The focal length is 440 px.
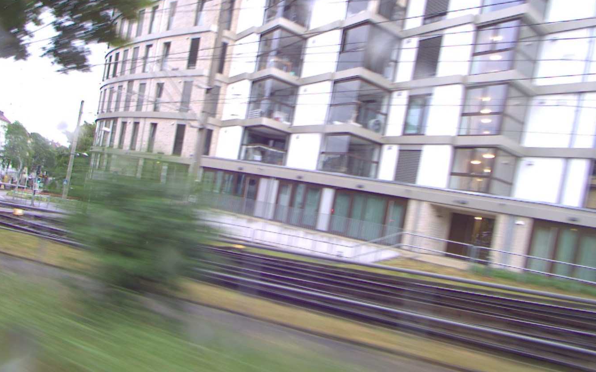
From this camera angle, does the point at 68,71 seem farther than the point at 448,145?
No

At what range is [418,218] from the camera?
21.5 m

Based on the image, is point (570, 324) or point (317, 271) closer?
point (570, 324)

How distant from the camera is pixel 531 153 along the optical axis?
850 inches

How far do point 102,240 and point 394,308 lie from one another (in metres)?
6.55

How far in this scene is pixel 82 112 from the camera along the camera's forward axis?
52.1m

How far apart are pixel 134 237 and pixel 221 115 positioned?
91.2ft

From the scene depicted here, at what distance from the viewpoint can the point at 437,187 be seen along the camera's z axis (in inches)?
837

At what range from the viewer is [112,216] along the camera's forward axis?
9.76ft

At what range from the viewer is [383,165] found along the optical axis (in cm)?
2493

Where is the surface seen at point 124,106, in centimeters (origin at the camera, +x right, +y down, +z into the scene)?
(-1393, -612, 3474)

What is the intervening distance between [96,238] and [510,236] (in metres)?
20.0

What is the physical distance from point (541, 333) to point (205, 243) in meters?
6.81

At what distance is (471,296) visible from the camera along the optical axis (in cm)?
1215

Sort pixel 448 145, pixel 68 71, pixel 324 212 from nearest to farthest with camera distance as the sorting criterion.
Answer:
pixel 68 71, pixel 448 145, pixel 324 212

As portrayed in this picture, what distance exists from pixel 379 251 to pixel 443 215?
14.2ft

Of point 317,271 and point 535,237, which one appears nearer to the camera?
point 317,271

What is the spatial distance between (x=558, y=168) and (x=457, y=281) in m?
9.12

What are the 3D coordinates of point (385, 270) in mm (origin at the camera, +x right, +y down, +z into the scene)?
(3157, 2987, 16070)

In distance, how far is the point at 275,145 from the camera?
29.1 metres

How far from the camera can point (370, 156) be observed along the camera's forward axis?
26.6 meters

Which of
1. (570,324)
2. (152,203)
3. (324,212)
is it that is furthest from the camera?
(324,212)

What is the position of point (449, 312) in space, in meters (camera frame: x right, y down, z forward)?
(3.23, 2.61, 9.44)
